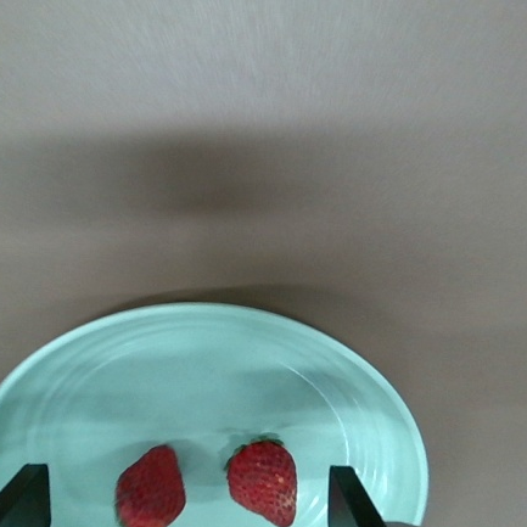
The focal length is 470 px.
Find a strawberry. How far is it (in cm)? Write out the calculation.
Location: (150, 487)
Edge pixels: (120, 524), (178, 467)
Size in pixels = √((178 - 120)² + (524 - 467)²) = 81 px
Actual size ≈ 3.4 cm
Depth = focal length × actual size / size in pixels = 470 × 3.4 / 81 = 19.7 cm
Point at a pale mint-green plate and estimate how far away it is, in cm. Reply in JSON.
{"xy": [198, 377], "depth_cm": 20.3}
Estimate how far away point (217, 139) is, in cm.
17.0
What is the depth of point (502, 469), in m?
0.23
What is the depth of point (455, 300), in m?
0.20
